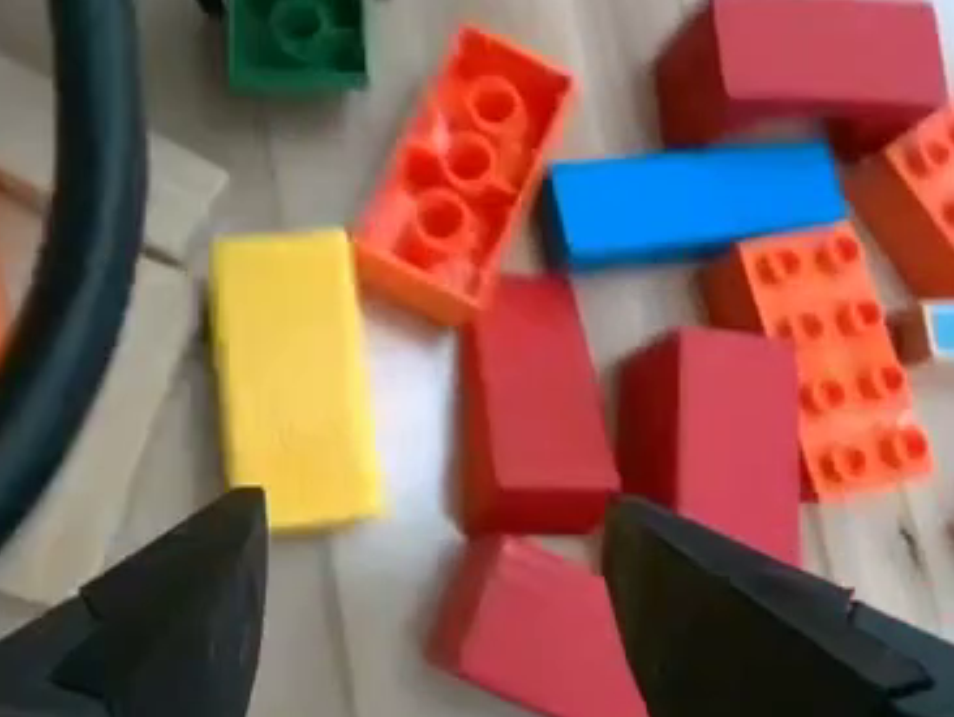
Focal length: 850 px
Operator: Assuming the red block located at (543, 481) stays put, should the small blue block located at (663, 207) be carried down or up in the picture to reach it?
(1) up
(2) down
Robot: (2) down
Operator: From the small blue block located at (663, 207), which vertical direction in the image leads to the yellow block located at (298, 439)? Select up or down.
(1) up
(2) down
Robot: (2) down
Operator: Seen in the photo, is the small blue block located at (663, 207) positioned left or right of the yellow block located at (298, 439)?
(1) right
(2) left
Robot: (1) right
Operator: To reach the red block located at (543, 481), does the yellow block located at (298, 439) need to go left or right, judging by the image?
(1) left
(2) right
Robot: (2) right
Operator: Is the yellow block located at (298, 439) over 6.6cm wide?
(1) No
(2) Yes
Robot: (1) No
